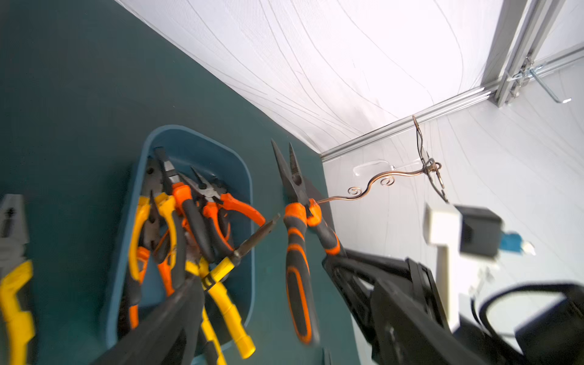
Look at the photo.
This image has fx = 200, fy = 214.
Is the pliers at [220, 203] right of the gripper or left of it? With the gripper as reference, the pliers at [220, 203] sit to the left.
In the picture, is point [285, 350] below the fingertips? Yes.
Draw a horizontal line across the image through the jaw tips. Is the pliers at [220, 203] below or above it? In the image, the pliers at [220, 203] is above the jaw tips.
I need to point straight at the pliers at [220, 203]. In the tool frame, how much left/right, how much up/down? The alignment correction needed for the pliers at [220, 203] in the tool frame is 101 mm to the left and 82 mm down.
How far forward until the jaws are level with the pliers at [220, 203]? In the gripper's forward direction, the gap from the tips to the pliers at [220, 203] measures 191 mm.
